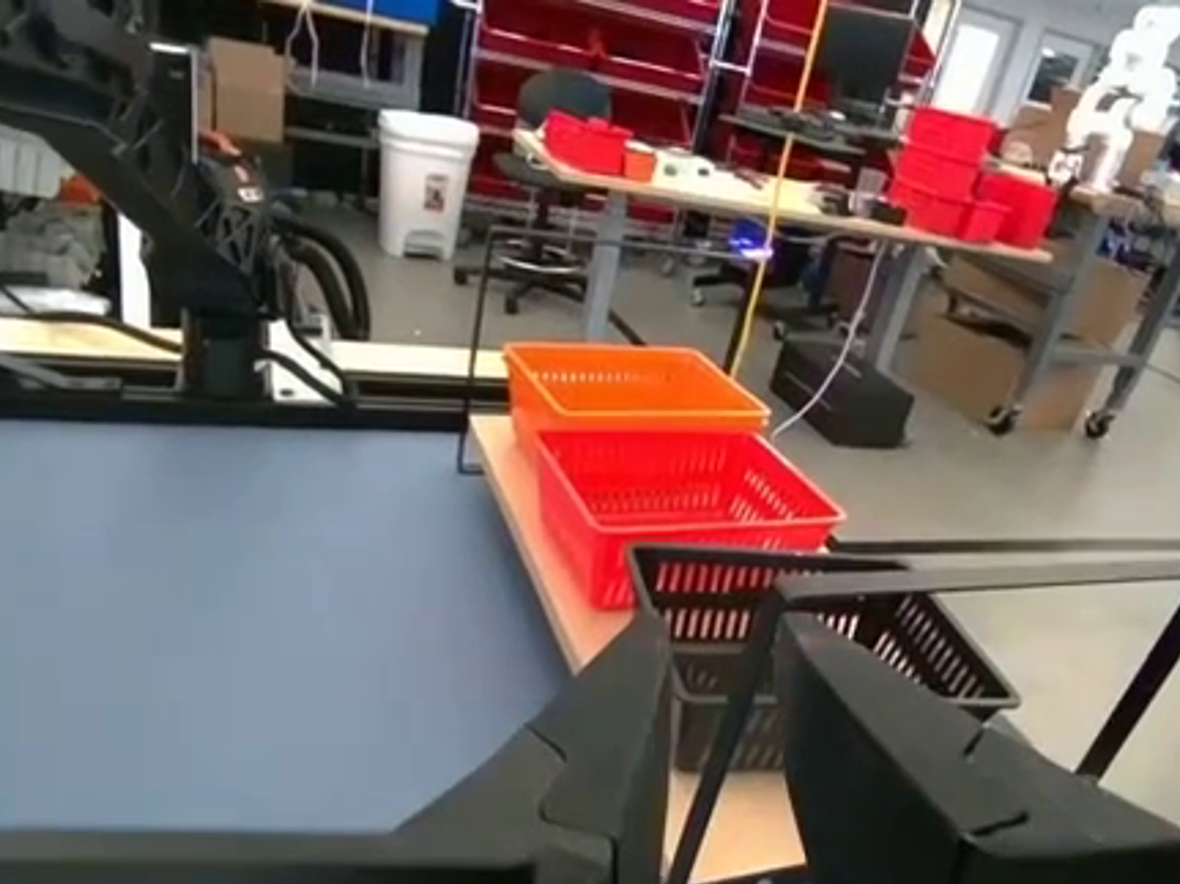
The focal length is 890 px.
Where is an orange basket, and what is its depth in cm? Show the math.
Location: (584, 387)
Endpoints: (511, 399), (732, 377)
Apparent span = √((732 − 511)² + (399 − 377)²) = 222 px
Real span ≈ 14.9 cm
Distance = focal length × real span / apparent span = 890 × 14.9 / 222 = 59.7 cm
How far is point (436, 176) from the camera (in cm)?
342.4
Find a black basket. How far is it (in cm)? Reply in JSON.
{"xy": [704, 589], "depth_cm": 43.8}
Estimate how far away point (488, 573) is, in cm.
54.0
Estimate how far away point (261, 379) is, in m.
0.65
